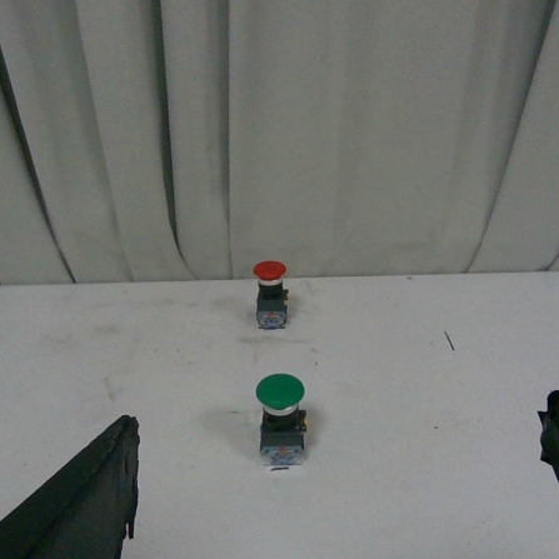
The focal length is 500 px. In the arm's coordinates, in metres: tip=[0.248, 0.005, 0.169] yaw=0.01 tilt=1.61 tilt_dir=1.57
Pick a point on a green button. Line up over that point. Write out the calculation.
Green button: pixel (279, 390)
Spot straight below the gripper: below the image
Offset right in the image ≈ -0.015 m
Offset up in the image ≈ 0.231 m
Image right, in the arm's axes = (cos(yaw), sin(yaw)) = (cos(0.01), sin(0.01)) = (1.000, 0.010)
Image up, in the arm's axes = (-sin(yaw), cos(yaw)) = (-0.010, 1.000)
Move = offset right × image right + offset up × image up = -0.015 × (1.000, 0.010) + 0.231 × (-0.010, 1.000) = (-0.017, 0.231) m
Goal = tip + move = (0.248, 0.005) + (-0.017, 0.231) = (0.231, 0.236) m
Length of the move = √((-0.017)² + 0.231²) = 0.232 m
Lined up before moving (within 0.02 m)? 0.232 ≥ 0.02, so no
